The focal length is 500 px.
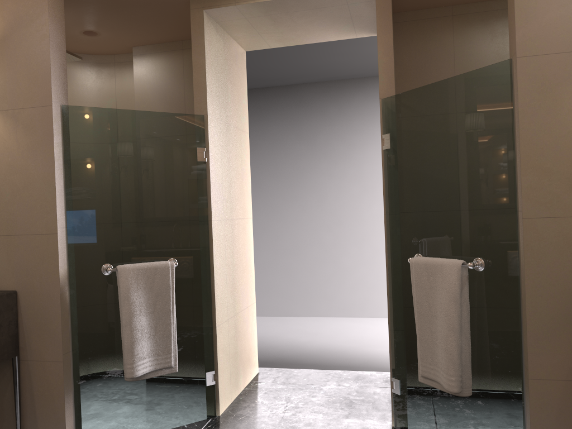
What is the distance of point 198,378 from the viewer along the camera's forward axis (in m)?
5.88

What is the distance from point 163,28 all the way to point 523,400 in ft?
13.2

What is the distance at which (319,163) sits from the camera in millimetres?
5576

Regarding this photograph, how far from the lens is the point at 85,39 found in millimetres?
3558

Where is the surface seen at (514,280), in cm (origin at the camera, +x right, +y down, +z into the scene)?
(225, 65, 487)

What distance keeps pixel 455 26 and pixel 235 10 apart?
4.67ft

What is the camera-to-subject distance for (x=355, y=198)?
5486 mm

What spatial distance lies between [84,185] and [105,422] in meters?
2.62

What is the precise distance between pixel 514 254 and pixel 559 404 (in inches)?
127

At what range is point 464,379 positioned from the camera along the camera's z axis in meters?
2.24

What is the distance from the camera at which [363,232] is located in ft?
17.9

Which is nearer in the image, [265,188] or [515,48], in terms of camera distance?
[515,48]

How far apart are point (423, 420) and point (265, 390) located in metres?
2.42

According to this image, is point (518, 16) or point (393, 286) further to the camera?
point (393, 286)

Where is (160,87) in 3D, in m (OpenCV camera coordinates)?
(-0.94, -0.95, 3.71)

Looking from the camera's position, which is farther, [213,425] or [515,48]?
[213,425]

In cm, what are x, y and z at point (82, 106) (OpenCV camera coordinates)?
(-245, -130, 597)

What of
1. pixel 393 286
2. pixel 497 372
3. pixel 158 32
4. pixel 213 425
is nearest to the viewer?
pixel 213 425

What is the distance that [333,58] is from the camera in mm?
4727

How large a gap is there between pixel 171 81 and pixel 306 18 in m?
1.15

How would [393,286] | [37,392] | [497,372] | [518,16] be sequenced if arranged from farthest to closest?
[393,286] > [497,372] > [37,392] > [518,16]

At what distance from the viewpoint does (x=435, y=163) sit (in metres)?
5.63

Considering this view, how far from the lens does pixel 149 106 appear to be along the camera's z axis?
373 cm
